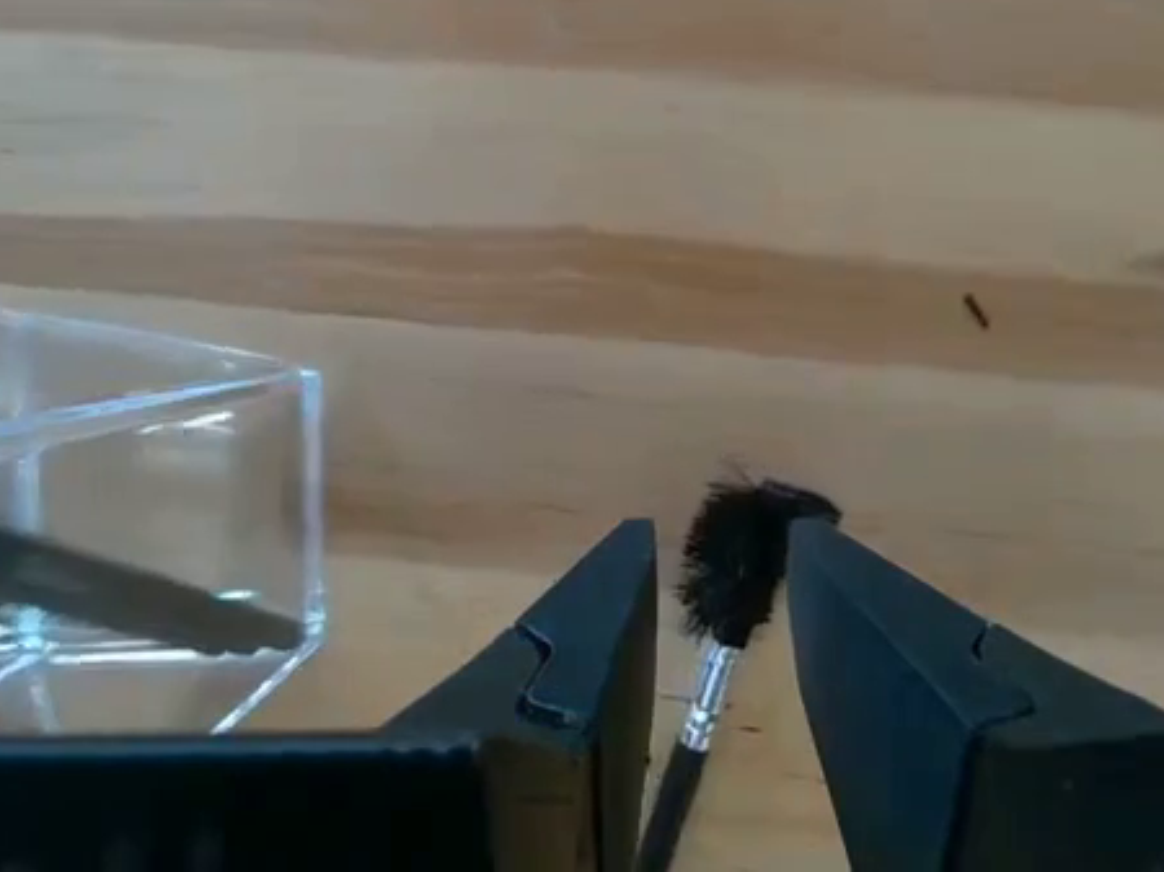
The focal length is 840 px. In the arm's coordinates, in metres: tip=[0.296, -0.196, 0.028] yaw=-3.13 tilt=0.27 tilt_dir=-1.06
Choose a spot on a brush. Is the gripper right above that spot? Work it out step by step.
Brush: pixel (733, 562)
Spot straight below the gripper: (744, 491)
Offset right in the image ≈ -0.002 m
Offset up in the image ≈ -0.013 m
Image right, in the arm's axes = (cos(yaw), sin(yaw)) = (cos(-3.13), sin(-3.13)) = (-1.000, -0.012)
Image up, in the arm's axes = (-sin(yaw), cos(yaw)) = (0.012, -1.000)
Move = offset right × image right + offset up × image up = -0.002 × (-1.000, -0.012) + (-0.013) × (0.012, -1.000) = (0.002, 0.013) m
New position = tip + move = (0.296, -0.196) + (0.002, 0.013) = (0.298, -0.183) m
Distance to move = √(0.002² + 0.013²) = 0.013 m
Lined up (within 0.02 m)? 0.013 < 0.02, so yes
